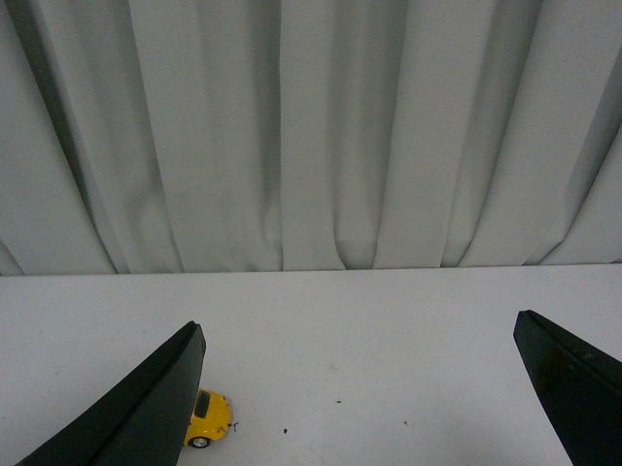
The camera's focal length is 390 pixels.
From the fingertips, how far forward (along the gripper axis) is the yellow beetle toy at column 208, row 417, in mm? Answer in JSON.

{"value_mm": 129}

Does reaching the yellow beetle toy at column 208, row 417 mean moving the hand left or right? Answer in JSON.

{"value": "left"}

